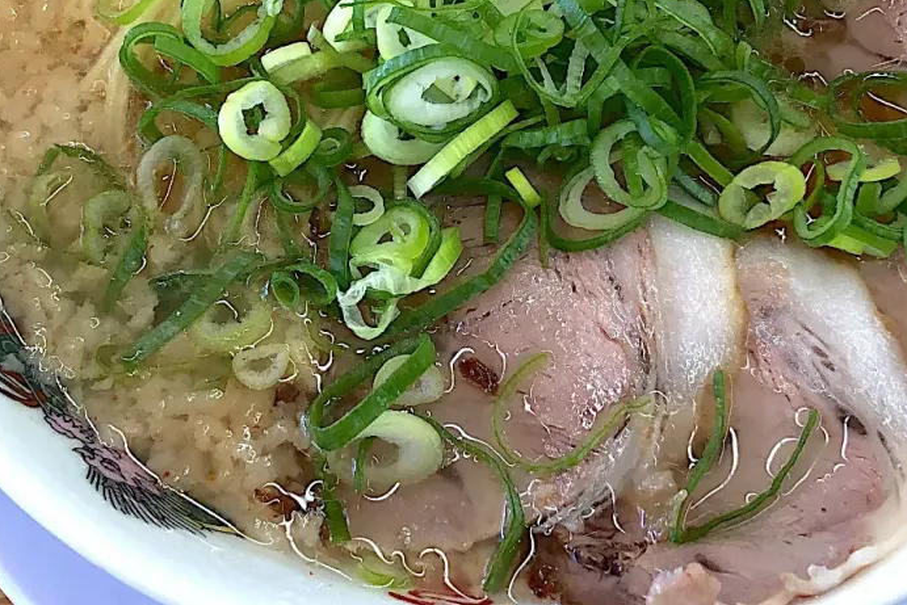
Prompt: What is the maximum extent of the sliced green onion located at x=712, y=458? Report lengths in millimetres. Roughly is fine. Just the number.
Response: 27

